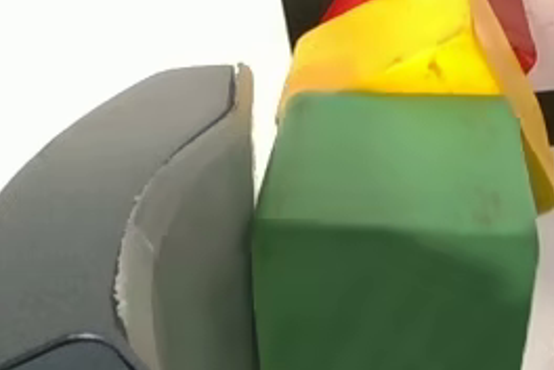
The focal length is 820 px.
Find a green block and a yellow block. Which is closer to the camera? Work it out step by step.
Green block: pixel (393, 230), depth ≈ 11.1 cm
Yellow block: pixel (427, 36), depth ≈ 14.4 cm
Depths: 11.1 < 14.4
Answer: green block
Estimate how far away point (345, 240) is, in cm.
11.2
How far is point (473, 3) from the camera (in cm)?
15.2
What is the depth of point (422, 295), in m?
0.113
